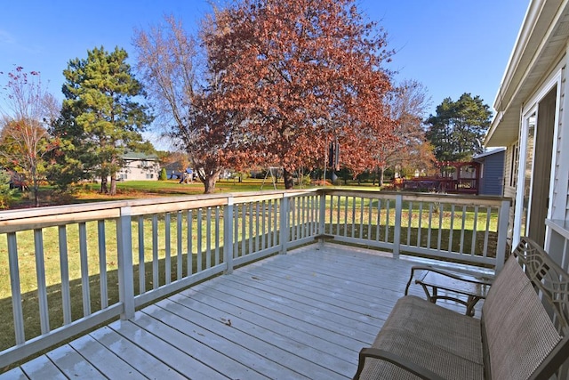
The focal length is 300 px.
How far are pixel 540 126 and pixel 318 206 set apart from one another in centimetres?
296

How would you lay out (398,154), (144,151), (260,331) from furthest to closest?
(398,154), (144,151), (260,331)

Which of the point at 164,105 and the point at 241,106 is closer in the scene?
the point at 241,106

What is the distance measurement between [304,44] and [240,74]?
159 cm

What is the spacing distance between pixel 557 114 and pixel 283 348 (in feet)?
8.96

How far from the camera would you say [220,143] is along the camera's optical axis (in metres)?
8.13

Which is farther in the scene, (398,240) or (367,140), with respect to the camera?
(367,140)

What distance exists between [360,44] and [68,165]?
1371 cm

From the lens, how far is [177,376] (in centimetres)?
180

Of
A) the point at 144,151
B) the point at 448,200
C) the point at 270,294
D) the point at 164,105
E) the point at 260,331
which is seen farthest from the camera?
the point at 144,151

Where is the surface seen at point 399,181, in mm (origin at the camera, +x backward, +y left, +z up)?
(-20906, -7908, 550)

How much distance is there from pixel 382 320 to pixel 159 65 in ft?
43.9

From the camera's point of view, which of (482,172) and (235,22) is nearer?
(235,22)

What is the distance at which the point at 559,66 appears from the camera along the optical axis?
7.61ft

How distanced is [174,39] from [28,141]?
22.2 feet

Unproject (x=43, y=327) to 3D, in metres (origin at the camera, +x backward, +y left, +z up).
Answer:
(-1.91, 1.52, -0.86)

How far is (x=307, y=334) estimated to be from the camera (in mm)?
2314

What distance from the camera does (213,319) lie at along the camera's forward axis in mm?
2504

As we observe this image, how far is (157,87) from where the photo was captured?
1320cm

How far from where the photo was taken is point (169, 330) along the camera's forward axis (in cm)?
232

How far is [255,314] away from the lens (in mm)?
2617

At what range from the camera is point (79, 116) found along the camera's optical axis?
14258mm

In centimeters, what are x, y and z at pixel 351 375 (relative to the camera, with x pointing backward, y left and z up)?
(-186, -41, -113)
